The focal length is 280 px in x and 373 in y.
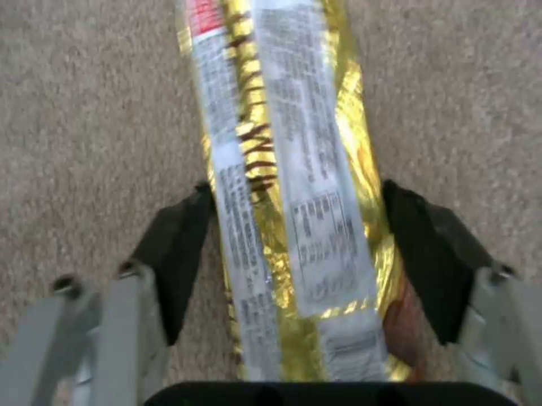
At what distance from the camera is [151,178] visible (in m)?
0.125

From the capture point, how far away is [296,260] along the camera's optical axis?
0.104 meters

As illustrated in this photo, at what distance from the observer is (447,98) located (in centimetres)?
12.4

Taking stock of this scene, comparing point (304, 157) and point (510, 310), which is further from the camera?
point (304, 157)

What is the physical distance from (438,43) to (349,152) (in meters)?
0.064

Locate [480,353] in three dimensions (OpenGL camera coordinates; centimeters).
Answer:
(5.9, -3.2, -7.8)

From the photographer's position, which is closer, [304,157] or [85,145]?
[304,157]

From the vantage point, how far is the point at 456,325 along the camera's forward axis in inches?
3.33

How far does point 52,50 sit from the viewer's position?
5.13 inches

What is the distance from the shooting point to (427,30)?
127 mm

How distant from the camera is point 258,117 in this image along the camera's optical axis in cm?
10.8

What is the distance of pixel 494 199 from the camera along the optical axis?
12.1 centimetres

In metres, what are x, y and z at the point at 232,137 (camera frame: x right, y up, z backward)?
(-0.015, 0.020, -0.110)

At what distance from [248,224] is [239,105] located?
0.036 meters

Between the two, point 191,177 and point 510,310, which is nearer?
point 510,310

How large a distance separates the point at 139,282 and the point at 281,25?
90 millimetres

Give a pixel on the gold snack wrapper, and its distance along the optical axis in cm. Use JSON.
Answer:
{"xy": [293, 215], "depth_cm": 10.5}

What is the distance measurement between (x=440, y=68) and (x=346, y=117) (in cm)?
5.4
